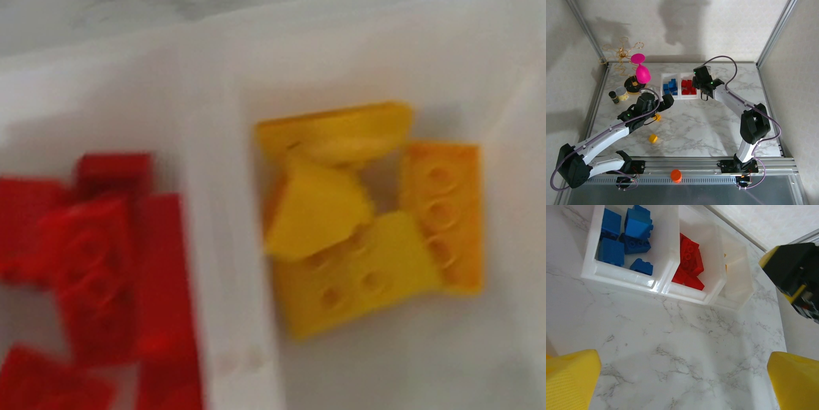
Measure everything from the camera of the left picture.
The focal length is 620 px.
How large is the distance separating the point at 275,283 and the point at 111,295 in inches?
2.57

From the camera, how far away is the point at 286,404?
9.76 inches

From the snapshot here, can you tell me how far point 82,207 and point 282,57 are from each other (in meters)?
0.09

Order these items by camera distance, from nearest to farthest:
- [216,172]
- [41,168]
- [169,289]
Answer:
[216,172] < [169,289] < [41,168]

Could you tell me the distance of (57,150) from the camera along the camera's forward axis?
270 mm

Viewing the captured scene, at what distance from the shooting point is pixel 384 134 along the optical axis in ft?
0.85

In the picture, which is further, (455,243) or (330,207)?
(455,243)

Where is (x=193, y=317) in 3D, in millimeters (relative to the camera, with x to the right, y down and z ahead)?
(-29, 41, 221)

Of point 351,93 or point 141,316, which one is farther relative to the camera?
point 351,93

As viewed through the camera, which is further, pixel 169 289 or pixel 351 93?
pixel 351 93

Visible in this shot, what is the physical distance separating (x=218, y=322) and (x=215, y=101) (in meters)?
0.08

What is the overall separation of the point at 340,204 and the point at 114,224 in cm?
8.5

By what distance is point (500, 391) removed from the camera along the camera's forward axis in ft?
0.82

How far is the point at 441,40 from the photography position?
237mm

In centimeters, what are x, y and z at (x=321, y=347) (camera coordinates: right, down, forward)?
(1.9, 5.9, 25.7)

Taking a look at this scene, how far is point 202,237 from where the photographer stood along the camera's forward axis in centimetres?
19.6

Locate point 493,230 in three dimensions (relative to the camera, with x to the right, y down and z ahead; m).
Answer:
(0.091, 0.011, 0.271)

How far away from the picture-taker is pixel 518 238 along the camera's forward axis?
0.25 meters

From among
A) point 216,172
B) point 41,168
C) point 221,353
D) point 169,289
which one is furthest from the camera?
point 41,168

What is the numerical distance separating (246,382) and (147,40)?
0.419 feet

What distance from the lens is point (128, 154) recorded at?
0.28m

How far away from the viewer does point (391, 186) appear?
279 mm

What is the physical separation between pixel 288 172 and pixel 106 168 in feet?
0.27
